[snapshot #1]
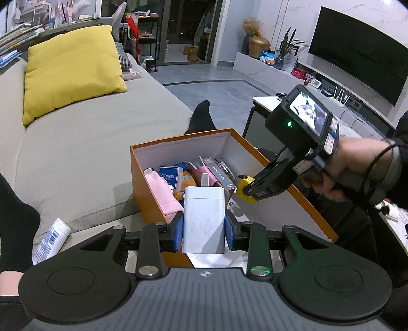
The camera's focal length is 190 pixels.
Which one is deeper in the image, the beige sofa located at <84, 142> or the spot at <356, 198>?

beige sofa located at <84, 142>

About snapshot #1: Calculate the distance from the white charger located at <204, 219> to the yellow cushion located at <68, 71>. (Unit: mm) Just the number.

763

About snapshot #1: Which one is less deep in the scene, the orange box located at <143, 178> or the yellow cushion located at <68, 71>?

orange box

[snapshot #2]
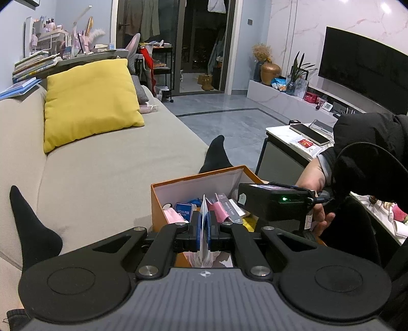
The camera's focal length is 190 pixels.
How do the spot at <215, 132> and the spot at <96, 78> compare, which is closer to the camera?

spot at <96, 78>

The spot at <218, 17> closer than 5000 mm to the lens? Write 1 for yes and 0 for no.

1

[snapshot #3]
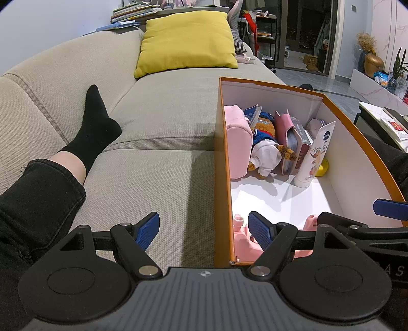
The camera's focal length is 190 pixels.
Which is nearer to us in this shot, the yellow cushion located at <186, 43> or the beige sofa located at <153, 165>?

beige sofa

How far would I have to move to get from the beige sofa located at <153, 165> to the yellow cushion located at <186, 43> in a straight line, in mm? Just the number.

658

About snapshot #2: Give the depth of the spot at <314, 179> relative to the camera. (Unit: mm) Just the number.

216

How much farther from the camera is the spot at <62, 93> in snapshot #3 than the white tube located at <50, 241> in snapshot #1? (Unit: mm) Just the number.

122

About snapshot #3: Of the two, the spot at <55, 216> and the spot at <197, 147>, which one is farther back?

spot at <197, 147>

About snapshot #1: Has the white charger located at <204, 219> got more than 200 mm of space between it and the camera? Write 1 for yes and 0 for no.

0

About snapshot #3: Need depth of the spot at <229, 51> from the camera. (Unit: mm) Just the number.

699

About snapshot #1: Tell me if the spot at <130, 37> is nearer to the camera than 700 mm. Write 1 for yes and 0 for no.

0

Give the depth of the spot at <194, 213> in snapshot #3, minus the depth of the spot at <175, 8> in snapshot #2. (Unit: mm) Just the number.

-1547

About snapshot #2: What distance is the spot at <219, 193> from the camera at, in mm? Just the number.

424

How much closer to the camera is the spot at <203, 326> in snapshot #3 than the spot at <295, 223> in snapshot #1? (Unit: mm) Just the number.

256

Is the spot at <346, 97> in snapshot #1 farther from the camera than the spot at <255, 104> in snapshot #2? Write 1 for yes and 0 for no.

0

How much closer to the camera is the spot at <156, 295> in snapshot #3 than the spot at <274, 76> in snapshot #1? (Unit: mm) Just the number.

1999

